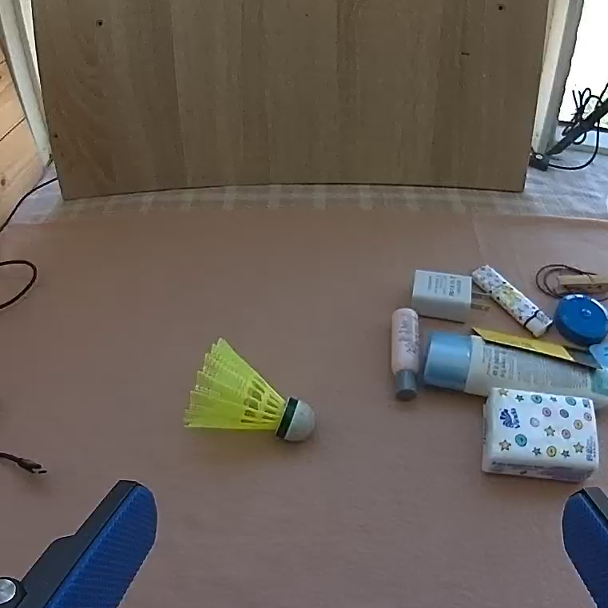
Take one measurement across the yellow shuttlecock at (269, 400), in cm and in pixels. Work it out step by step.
True span ≈ 7.7 cm
Edges: (195, 380), (313, 413)
Apparent span = √((313 - 195)² + (413 - 380)²) = 123 px
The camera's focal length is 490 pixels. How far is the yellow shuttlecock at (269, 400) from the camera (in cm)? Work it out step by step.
Distance = focal length × true span / apparent span = 490 × 7.7 / 123 = 30.7 cm
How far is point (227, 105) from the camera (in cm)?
45.7
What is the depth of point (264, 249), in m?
0.444
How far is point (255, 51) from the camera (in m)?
0.423
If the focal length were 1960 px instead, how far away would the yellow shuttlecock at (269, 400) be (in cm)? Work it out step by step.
Distance = focal length × true span / apparent span = 1960 × 7.7 / 123 = 122.7 cm
